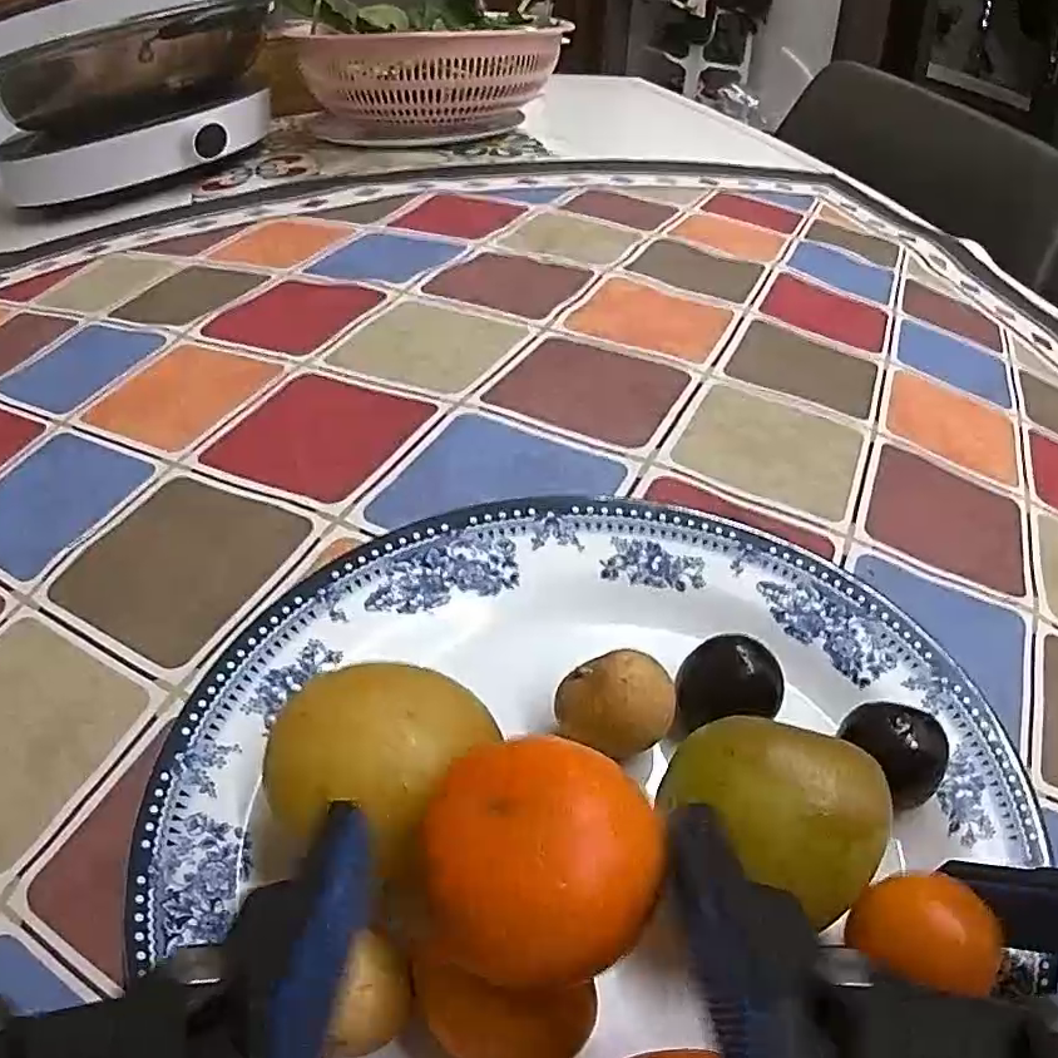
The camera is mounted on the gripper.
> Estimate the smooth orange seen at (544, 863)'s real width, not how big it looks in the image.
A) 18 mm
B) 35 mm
B
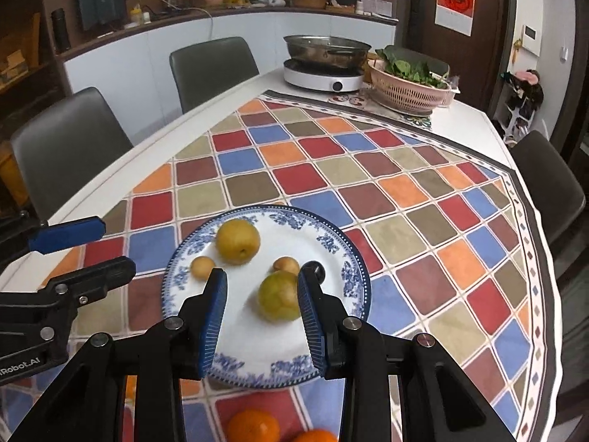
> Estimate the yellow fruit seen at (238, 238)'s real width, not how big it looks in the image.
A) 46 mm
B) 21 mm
A
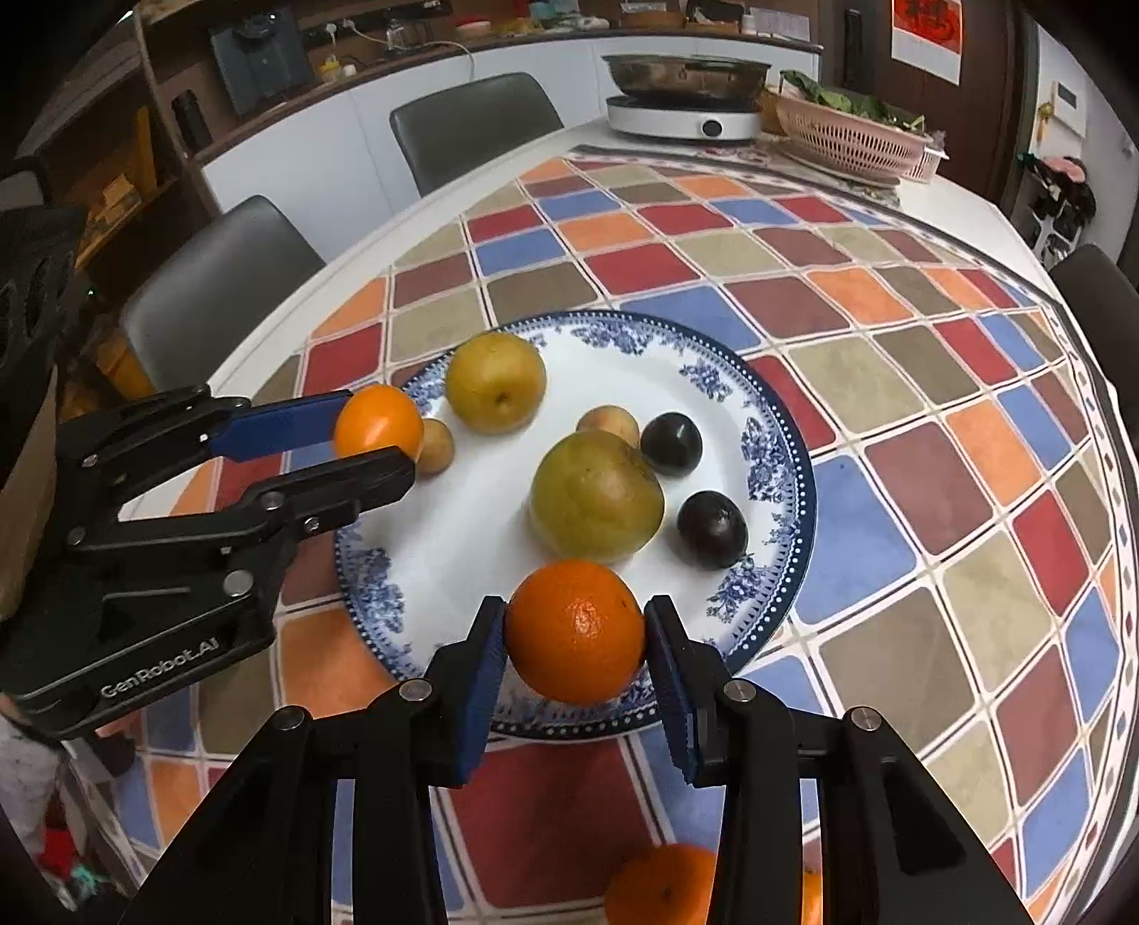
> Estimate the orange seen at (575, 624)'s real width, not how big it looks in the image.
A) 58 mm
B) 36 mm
B
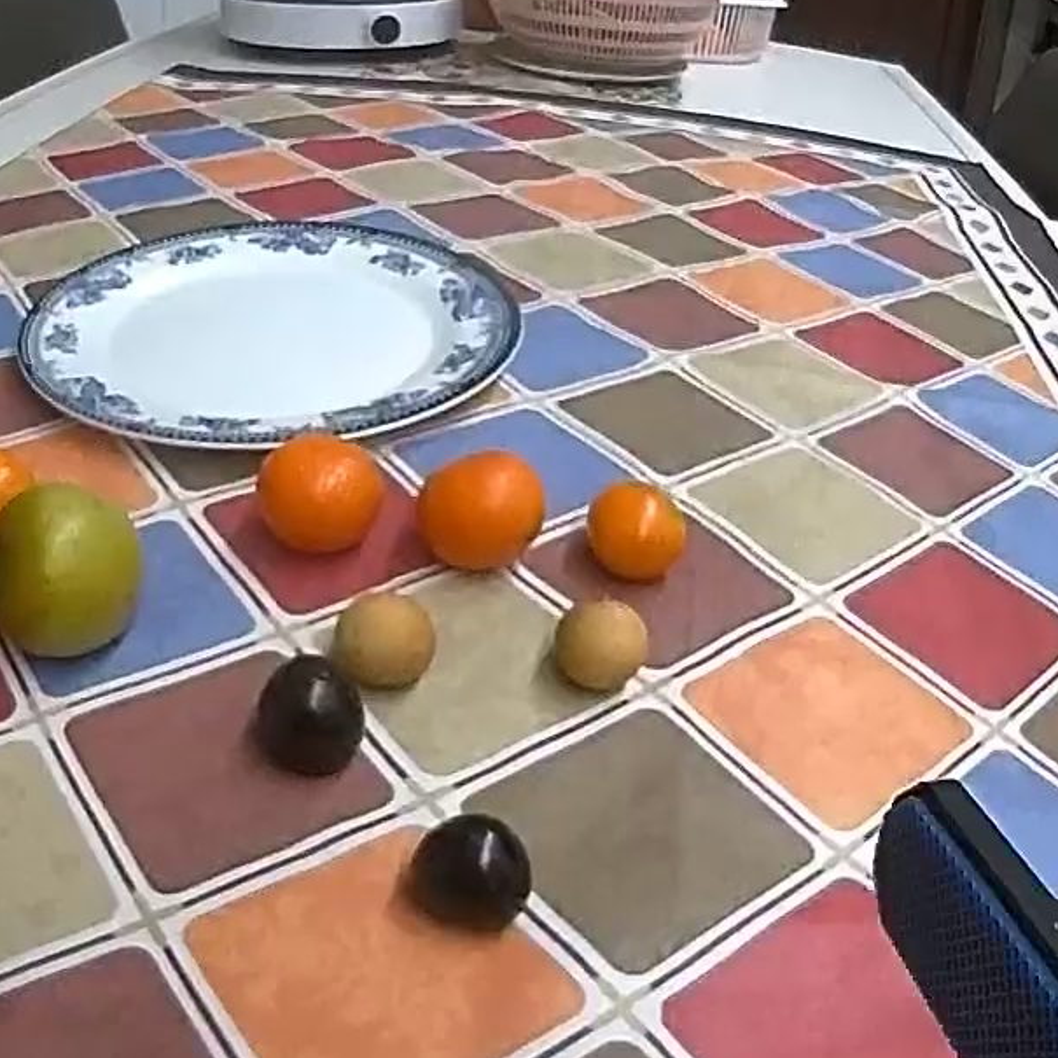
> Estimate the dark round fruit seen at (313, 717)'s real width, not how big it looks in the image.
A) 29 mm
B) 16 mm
A
